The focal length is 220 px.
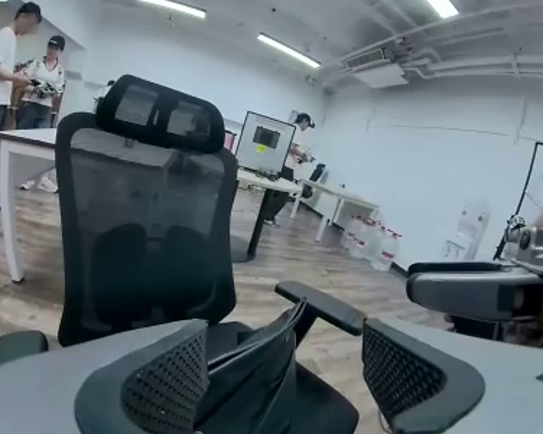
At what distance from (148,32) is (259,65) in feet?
8.364

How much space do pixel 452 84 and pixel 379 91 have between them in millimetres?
1544

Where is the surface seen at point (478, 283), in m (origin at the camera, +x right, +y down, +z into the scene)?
(0.147, 0.050, 0.115)

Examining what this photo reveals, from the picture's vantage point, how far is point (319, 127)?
522.8 cm

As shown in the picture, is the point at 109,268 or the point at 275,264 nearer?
the point at 109,268

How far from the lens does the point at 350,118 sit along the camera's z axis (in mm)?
4244

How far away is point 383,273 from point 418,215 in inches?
36.68

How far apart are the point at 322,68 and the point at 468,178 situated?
3.942 meters

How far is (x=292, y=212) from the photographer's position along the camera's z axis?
3989mm

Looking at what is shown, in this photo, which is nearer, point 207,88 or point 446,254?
point 446,254

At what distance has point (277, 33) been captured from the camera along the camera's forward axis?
139.30 inches

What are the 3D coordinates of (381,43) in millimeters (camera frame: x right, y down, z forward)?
(1529, -2461, 2334)

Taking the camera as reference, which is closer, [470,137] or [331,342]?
[331,342]

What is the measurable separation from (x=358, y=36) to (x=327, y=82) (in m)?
1.810

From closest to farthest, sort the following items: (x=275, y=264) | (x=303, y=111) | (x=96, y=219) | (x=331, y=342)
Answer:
(x=96, y=219)
(x=331, y=342)
(x=275, y=264)
(x=303, y=111)

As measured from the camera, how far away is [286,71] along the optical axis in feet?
14.785

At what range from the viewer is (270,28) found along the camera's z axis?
3.406 m

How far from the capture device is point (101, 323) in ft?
1.390

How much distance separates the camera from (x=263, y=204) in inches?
77.29

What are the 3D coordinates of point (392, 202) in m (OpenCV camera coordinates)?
(1.844, -0.212, 3.047)

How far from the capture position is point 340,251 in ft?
9.584

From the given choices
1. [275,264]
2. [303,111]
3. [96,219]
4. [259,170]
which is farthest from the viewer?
[303,111]

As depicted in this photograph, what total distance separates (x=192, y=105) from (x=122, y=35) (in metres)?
5.204
